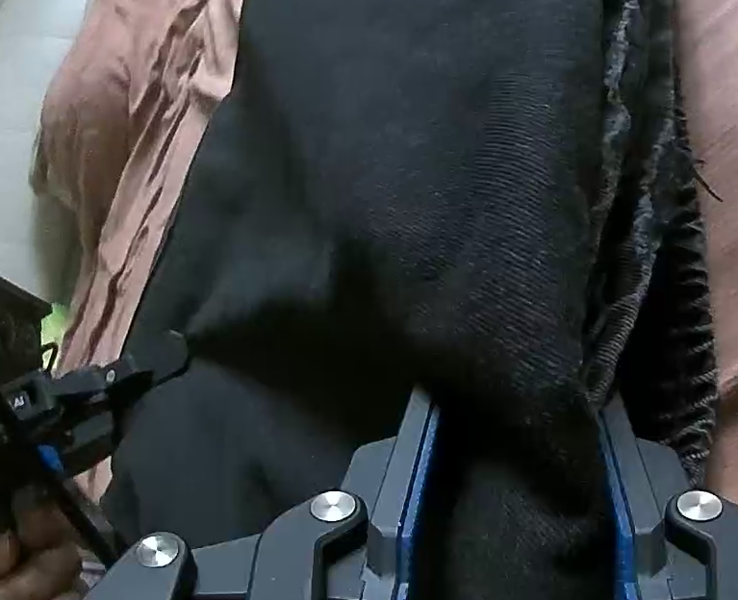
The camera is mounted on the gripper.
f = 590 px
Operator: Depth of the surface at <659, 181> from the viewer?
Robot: Along the camera's viewing axis, the surface at <659, 181> is 10.6 centimeters out.
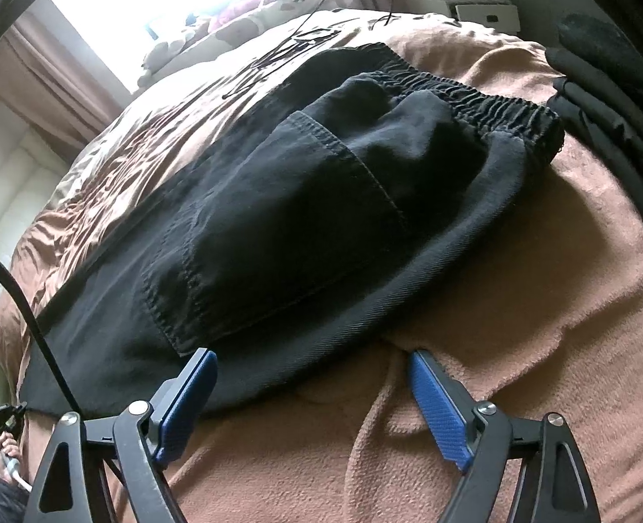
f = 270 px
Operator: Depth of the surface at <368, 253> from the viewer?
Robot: Along the camera's viewing axis, the surface at <368, 253> is 13.1 centimeters out.
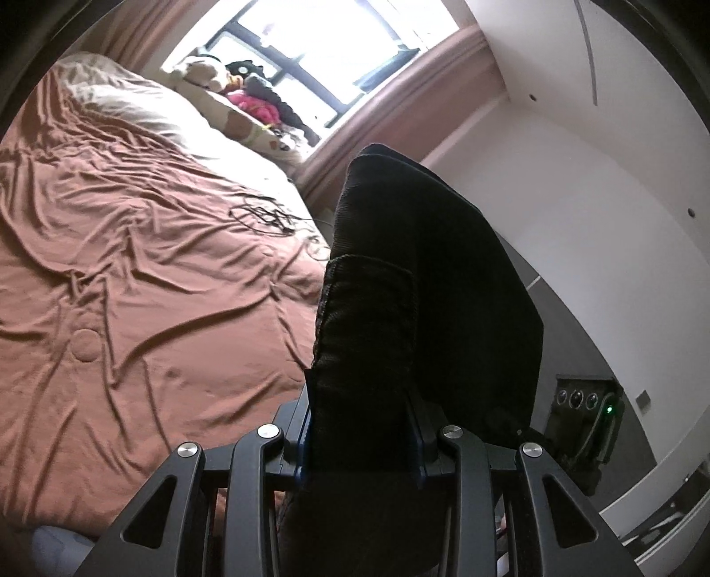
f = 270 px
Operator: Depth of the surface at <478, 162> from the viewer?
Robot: Along the camera's viewing axis, the surface at <478, 162> is 167.1 centimeters out.
